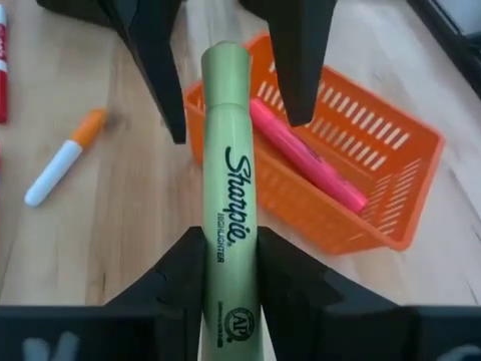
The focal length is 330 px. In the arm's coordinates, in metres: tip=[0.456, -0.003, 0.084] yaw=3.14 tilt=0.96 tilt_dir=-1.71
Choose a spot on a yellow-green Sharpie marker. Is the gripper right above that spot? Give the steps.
Yellow-green Sharpie marker: at (231, 301)
Spot straight below the gripper: (229, 237)
Error right in the picture: about -0.004 m
Error up in the picture: about -0.023 m
Picture right, in the arm's axes = (cos(yaw), sin(yaw)) = (cos(3.14), sin(3.14)) = (-1.000, 0.002)
Picture up, in the arm's axes = (-sin(yaw), cos(yaw)) = (-0.002, -1.000)
Move = error right * picture right + error up * picture up = -0.004 * (-1.000, 0.002) + (-0.023) * (-0.002, -1.000) = (0.004, 0.023) m
New position = tip + move = (0.456, -0.003) + (0.004, 0.023) = (0.460, 0.020) m
Length of the move = sqrt(0.004^2 + 0.023^2) = 0.023 m
Lined up (within 0.02 m)? 0.023 >= 0.02, so no
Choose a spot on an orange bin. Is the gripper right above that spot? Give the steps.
Orange bin: at (381, 148)
Spot straight below the gripper: (229, 237)
Error right in the picture: about 0.145 m
Error up in the picture: about 0.115 m
Picture right, in the arm's axes = (cos(yaw), sin(yaw)) = (cos(3.14), sin(3.14)) = (-1.000, 0.002)
Picture up, in the arm's axes = (-sin(yaw), cos(yaw)) = (-0.002, -1.000)
Move = error right * picture right + error up * picture up = 0.145 * (-1.000, 0.002) + 0.115 * (-0.002, -1.000) = (-0.145, -0.115) m
New position = tip + move = (0.456, -0.003) + (-0.145, -0.115) = (0.311, -0.118) m
Length of the move = sqrt((-0.145)^2 + (-0.115)^2) = 0.185 m
Lined up (within 0.02 m)? 0.185 >= 0.02, so no
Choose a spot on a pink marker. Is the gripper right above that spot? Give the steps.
Pink marker: at (316, 169)
Spot straight below the gripper: (229, 237)
Error right in the picture: about 0.093 m
Error up in the picture: about 0.096 m
Picture right, in the arm's axes = (cos(yaw), sin(yaw)) = (cos(3.14), sin(3.14)) = (-1.000, 0.002)
Picture up, in the arm's axes = (-sin(yaw), cos(yaw)) = (-0.002, -1.000)
Move = error right * picture right + error up * picture up = 0.093 * (-1.000, 0.002) + 0.096 * (-0.002, -1.000) = (-0.093, -0.096) m
New position = tip + move = (0.456, -0.003) + (-0.093, -0.096) = (0.363, -0.099) m
Length of the move = sqrt((-0.093)^2 + (-0.096)^2) = 0.134 m
Lined up (within 0.02 m)? 0.134 >= 0.02, so no
